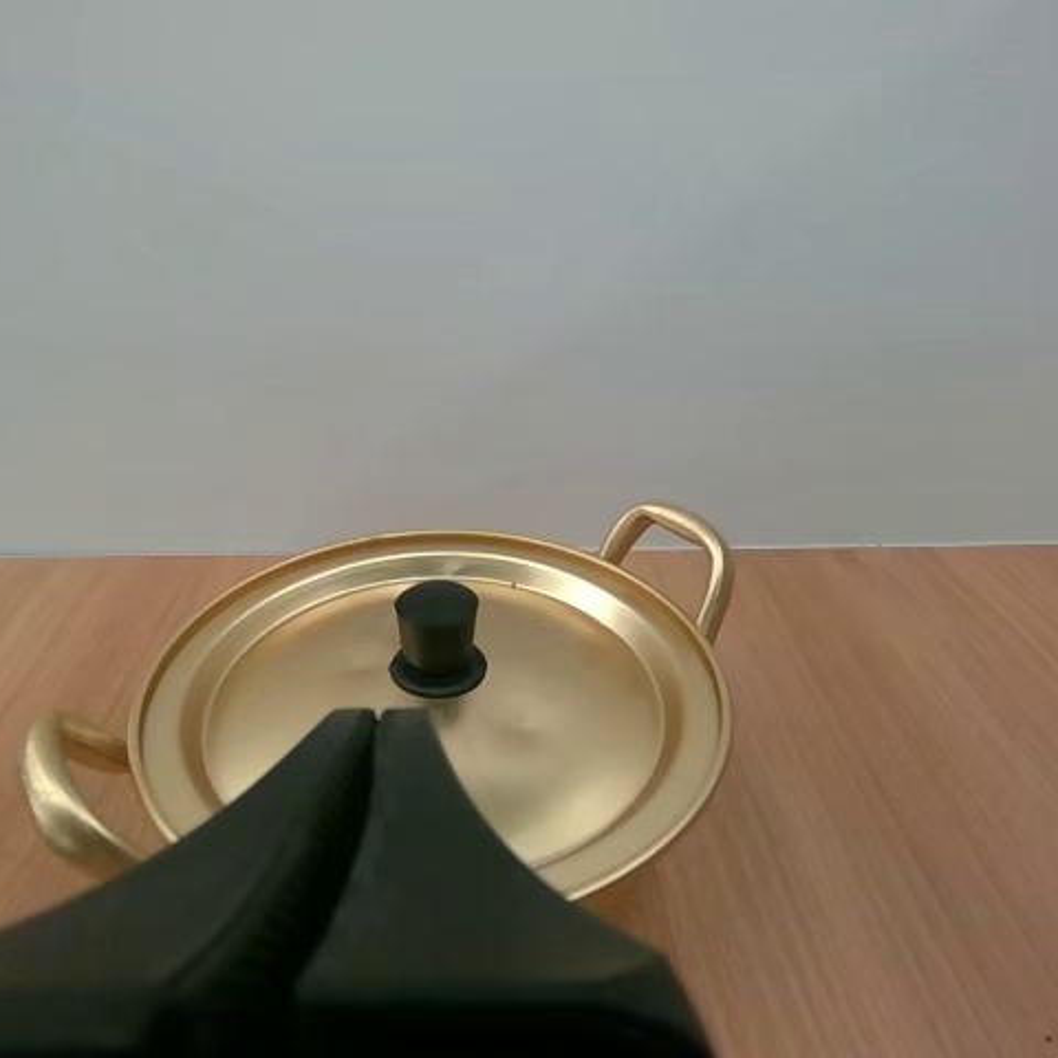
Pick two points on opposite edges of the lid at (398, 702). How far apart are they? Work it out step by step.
Physical span ≈ 16.1 cm
Opposite edges: (142, 702), (726, 702)
Apparent span = 726 - 142 = 584 px
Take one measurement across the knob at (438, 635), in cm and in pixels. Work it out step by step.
Physical span ≈ 3.2 cm
Opposite edges: (438, 580), (438, 697)
Apparent span = 697 - 580 = 117 px
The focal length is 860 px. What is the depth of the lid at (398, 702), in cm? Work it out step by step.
Depth = focal length · physical span / apparent span = 860 · 16.1 / 584 = 23.7 cm
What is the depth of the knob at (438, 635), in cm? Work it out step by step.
Depth = focal length · physical span / apparent span = 860 · 3.2 / 117 = 23.5 cm
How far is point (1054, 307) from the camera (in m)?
0.38
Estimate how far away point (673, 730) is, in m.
0.23
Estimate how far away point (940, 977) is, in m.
0.24
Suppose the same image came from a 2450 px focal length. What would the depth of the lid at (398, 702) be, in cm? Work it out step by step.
Depth = focal length · physical span / apparent span = 2450 · 16.1 / 584 = 67.5 cm
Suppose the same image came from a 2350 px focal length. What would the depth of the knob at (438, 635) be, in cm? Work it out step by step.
Depth = focal length · physical span / apparent span = 2350 · 3.2 / 117 = 64.3 cm
